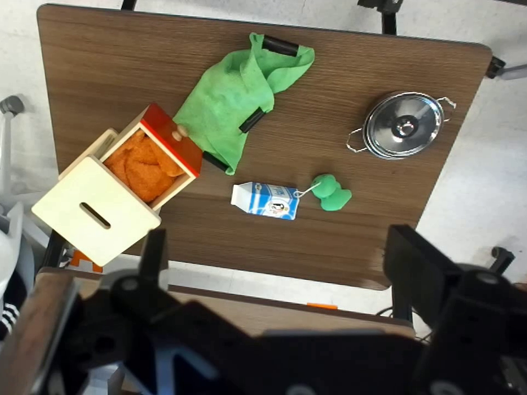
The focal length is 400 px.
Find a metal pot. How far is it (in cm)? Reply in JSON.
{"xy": [406, 118], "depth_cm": 56.9}
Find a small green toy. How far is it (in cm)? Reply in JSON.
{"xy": [326, 188], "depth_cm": 65.0}
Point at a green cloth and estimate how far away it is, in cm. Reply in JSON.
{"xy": [255, 73], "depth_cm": 53.5}
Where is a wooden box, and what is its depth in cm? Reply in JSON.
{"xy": [91, 209], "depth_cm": 65.5}
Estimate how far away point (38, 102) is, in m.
1.461
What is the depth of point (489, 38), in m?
1.158
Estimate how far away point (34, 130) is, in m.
1.526
